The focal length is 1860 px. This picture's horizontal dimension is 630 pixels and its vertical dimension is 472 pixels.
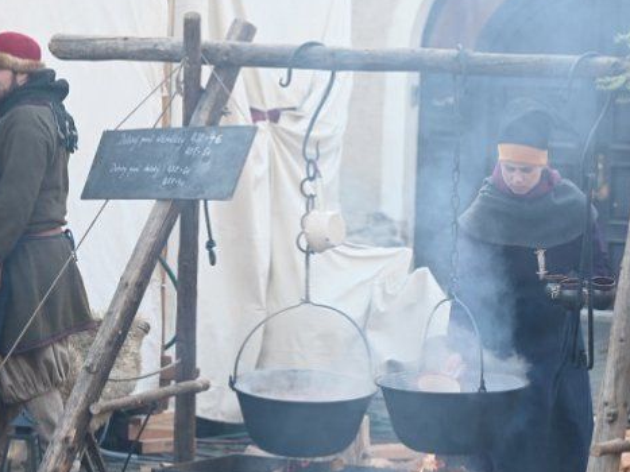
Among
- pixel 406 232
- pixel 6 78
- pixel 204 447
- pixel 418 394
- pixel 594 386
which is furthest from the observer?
pixel 406 232

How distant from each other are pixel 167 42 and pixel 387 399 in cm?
161

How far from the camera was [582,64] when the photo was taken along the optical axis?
20.2 ft

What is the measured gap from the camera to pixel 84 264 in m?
8.58

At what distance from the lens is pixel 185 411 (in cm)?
707

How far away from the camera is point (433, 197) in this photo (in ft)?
48.8

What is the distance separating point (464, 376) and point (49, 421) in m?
2.09

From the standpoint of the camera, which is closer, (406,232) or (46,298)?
(46,298)

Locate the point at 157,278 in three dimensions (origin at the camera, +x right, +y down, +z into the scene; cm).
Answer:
(-78, 21, 922)

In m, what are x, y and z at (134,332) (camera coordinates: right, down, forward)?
(-0.85, 0.45, 8.74)

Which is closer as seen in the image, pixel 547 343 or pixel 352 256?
pixel 547 343

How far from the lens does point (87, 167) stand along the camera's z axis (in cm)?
859

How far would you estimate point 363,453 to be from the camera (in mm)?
8757

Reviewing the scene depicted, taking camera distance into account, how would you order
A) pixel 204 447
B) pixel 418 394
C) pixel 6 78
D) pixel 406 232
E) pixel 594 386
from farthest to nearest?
pixel 406 232 > pixel 594 386 > pixel 204 447 > pixel 6 78 > pixel 418 394

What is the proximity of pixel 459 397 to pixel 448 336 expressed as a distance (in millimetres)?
618

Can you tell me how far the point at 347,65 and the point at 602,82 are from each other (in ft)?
2.98

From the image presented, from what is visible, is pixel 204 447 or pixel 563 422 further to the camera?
pixel 204 447

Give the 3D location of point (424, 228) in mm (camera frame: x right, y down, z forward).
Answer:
(874, -59, 14884)

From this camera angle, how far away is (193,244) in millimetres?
7084

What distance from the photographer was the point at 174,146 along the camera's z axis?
21.9 ft

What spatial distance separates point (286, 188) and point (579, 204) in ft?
11.1

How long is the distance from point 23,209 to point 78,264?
3.33 ft

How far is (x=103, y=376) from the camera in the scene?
21.4ft
